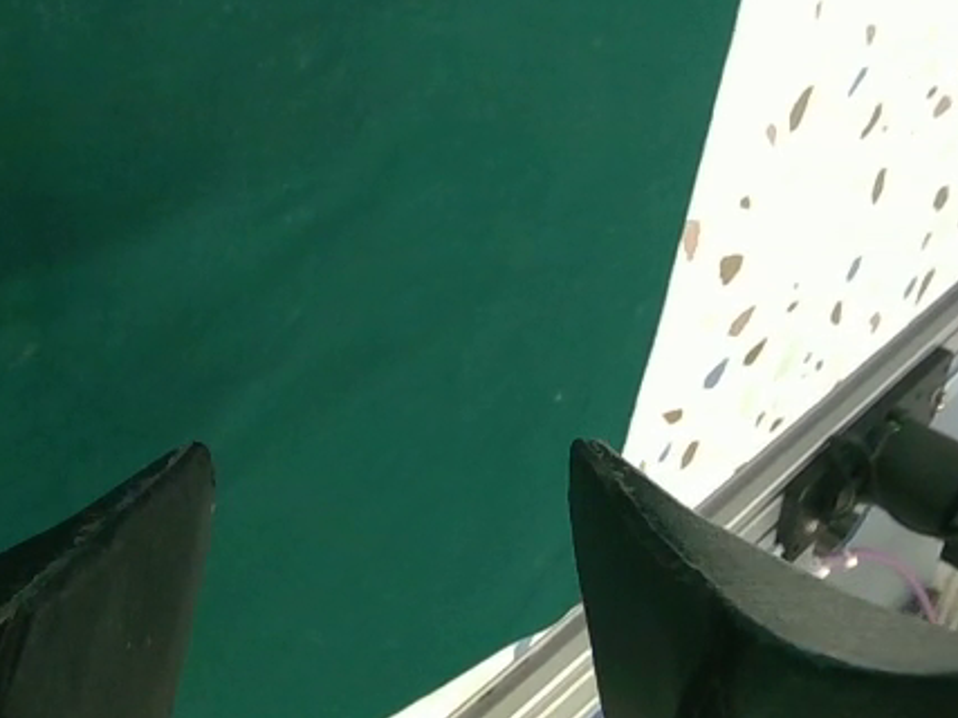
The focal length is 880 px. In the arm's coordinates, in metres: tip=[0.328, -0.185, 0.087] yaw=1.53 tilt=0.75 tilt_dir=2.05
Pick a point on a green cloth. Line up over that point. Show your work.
Green cloth: pixel (250, 108)
Spot straight below the gripper: (201, 298)
Error right in the image ≈ 0.015 m
Error up in the image ≈ 0.042 m
Image right, in the arm's axes = (cos(yaw), sin(yaw)) = (cos(1.53), sin(1.53)) = (0.041, 0.999)
Image up, in the arm's axes = (-sin(yaw), cos(yaw)) = (-0.999, 0.041)
Move = error right × image right + error up × image up = 0.015 × (0.041, 0.999) + 0.042 × (-0.999, 0.041) = (-0.041, 0.017) m
Target = tip + move = (0.328, -0.185) + (-0.041, 0.017) = (0.287, -0.168) m
Distance to move = √((-0.041)² + 0.017²) = 0.044 m
Lined up already (within 0.02 m)? 0.044 ≥ 0.02, so no
